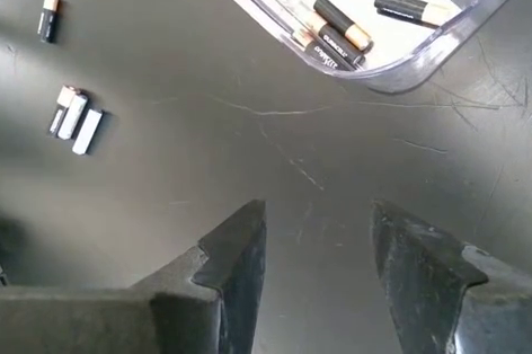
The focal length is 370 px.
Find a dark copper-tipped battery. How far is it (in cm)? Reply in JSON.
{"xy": [398, 6], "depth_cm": 22.0}
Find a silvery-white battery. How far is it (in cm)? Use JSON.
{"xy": [92, 117], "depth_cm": 31.5}
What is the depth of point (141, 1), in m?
0.306
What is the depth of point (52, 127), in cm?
32.7
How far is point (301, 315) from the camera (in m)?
0.247
